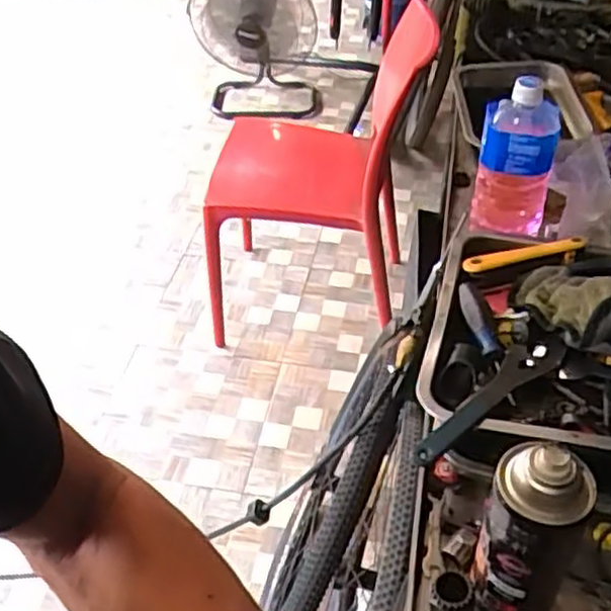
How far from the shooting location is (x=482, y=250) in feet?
2.533

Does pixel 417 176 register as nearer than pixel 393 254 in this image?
No

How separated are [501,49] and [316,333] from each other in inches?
37.39

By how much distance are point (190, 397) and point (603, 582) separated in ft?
4.441

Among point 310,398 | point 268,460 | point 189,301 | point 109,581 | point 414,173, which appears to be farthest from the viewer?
point 414,173

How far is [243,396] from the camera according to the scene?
6.027ft

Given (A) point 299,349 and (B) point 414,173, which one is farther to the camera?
(B) point 414,173

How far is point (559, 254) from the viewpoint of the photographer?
746 millimetres

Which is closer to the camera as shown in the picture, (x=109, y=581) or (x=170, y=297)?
(x=109, y=581)

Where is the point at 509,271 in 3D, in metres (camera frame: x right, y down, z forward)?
(0.207, -0.034, 0.740)

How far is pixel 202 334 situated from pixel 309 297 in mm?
325

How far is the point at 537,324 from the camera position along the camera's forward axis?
2.198 ft

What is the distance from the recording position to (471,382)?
650mm

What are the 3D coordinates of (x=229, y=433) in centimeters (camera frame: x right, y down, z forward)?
(-18.3, 30.6, 176.8)

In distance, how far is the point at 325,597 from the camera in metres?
1.178

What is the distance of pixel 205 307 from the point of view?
2.045 m

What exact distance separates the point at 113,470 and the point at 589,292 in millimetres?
421

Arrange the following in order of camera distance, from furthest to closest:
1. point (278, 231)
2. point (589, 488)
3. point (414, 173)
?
point (414, 173), point (278, 231), point (589, 488)

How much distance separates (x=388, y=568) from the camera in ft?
3.764

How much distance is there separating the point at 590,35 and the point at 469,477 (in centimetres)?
96.4

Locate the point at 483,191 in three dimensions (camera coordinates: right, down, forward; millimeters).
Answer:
(205, -131, 840)

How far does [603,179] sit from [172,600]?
70.8 centimetres

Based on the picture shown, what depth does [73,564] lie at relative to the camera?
1.339ft
